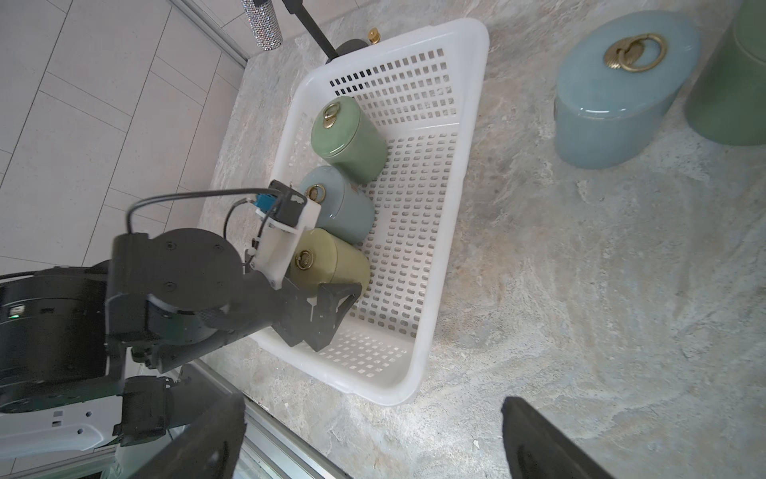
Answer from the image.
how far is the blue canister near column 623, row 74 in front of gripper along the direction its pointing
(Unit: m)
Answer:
Approx. 0.169 m.
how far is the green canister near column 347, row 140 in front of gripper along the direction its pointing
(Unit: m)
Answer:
Approx. 0.298 m.
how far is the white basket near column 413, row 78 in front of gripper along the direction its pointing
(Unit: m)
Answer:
Approx. 0.316 m.
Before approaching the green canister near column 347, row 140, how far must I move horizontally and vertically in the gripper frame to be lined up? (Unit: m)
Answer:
Left 0.035 m, up 0.052 m.
